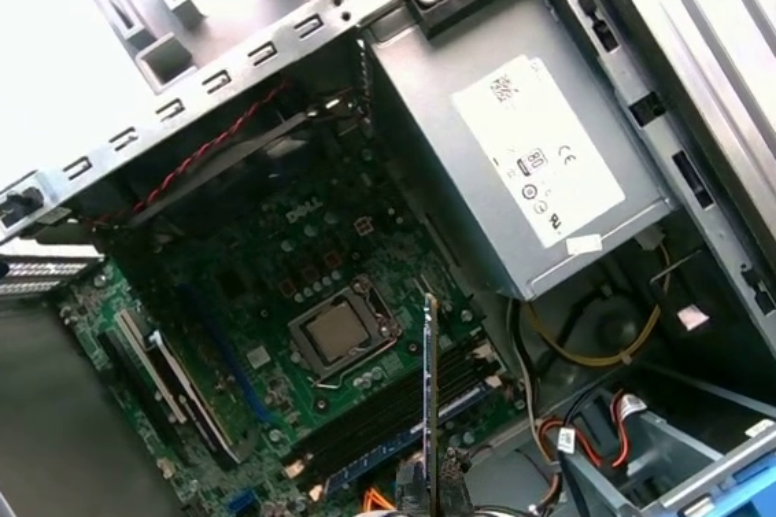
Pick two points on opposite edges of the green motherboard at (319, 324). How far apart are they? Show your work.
Physical size: about 24.4 cm
Edges: (136, 429), (441, 256)
Apparent size = sqrt((441 - 136)^2 + (429 - 256)^2) = 351 px
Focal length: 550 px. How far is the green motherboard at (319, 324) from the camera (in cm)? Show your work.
Distance from the camera = focal length * physical size / apparent size = 550 * 24.4 / 351 = 38.2 cm
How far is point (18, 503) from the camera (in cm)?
26.3
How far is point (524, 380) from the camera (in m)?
0.380
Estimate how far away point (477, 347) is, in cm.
37.2
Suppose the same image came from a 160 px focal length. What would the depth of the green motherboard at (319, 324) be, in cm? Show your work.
Distance from the camera = focal length * physical size / apparent size = 160 * 24.4 / 351 = 11.1 cm
